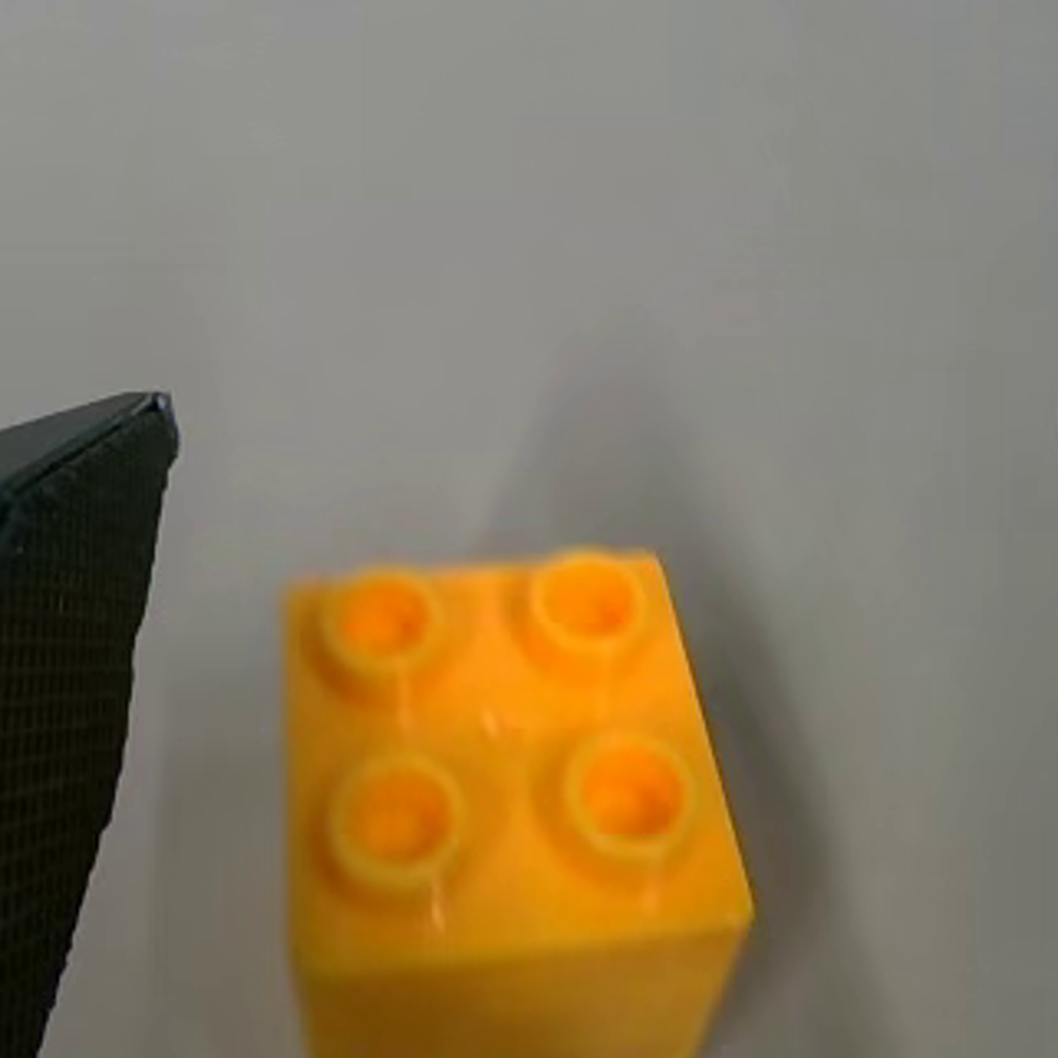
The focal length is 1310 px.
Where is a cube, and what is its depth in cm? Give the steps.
Position in the image: (505, 835)
Endpoints: (289, 867), (730, 812)
Span in pixels = sqrt((730 - 289)^2 + (867 - 812)^2) = 444 px
Actual span ≈ 3.3 cm
Distance from the camera = focal length * actual span / span in pixels = 1310 * 3.3 / 444 = 9.7 cm
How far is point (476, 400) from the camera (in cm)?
17.2
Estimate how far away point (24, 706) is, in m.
0.071
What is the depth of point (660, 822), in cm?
9.9
